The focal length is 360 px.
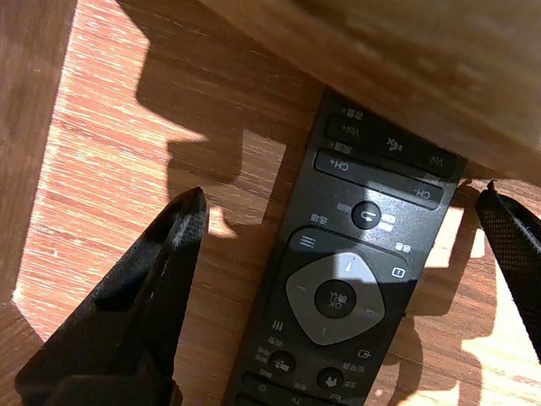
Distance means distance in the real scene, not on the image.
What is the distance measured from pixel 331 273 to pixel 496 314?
0.07m

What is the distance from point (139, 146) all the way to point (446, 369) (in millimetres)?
144

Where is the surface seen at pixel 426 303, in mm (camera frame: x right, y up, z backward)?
(59, -38, -132)

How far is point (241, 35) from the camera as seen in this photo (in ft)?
0.41

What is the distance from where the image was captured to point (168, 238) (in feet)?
0.29

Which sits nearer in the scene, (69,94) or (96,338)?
(96,338)

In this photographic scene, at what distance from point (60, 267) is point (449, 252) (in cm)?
14.9

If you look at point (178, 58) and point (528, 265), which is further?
point (178, 58)

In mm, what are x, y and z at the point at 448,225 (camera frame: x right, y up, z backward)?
(65, -8, -126)

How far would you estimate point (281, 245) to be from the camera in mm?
117

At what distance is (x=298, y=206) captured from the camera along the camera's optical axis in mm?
115

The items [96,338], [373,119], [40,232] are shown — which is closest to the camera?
[96,338]

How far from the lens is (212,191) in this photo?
0.444 ft

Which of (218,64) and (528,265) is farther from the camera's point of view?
(218,64)

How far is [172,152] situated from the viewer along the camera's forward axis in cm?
13.5

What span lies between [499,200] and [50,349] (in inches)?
4.46

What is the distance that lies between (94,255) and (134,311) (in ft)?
0.28

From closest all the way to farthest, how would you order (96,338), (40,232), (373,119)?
(96,338)
(373,119)
(40,232)

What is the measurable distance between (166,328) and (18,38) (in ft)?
0.32

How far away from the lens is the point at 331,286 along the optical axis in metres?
0.12

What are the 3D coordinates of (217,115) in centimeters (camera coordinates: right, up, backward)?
(-1.9, 3.1, -13.1)

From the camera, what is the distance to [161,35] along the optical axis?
129 mm

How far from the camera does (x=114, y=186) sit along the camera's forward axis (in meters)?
0.14
